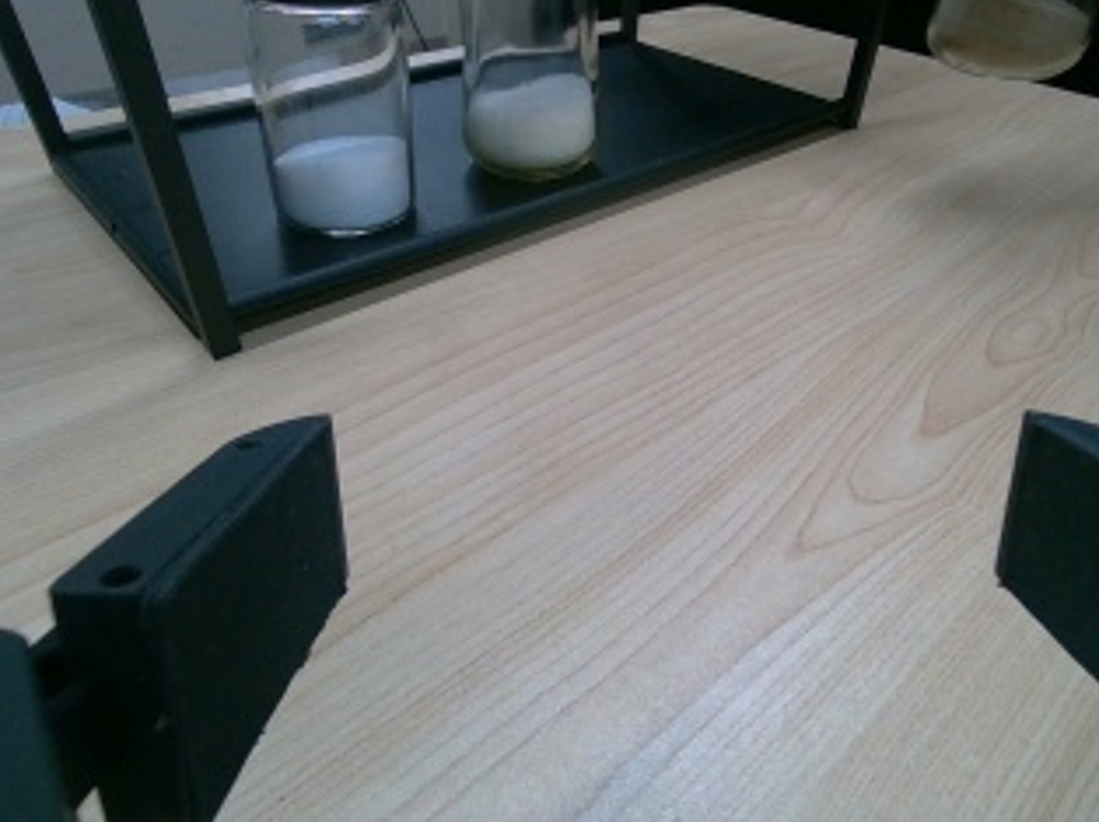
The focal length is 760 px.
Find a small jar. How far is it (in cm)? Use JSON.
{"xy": [327, 61], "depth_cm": 27.6}
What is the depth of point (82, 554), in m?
0.189
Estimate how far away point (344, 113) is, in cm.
28.8
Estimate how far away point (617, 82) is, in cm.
49.8
